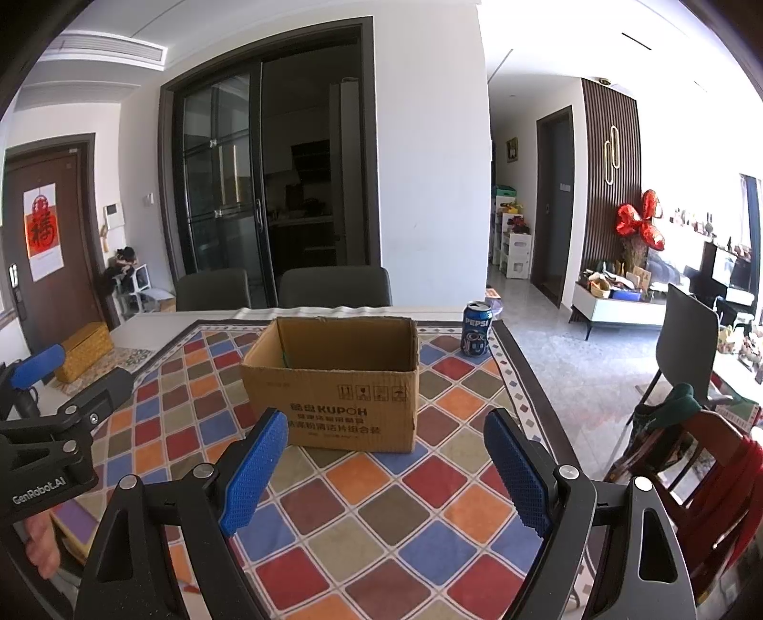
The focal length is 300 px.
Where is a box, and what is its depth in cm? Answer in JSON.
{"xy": [343, 379], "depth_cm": 33.9}
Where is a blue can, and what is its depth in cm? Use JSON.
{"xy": [478, 315], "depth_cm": 58.5}
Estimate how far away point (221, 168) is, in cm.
150.9
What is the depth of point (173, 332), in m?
0.794
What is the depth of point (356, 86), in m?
1.281
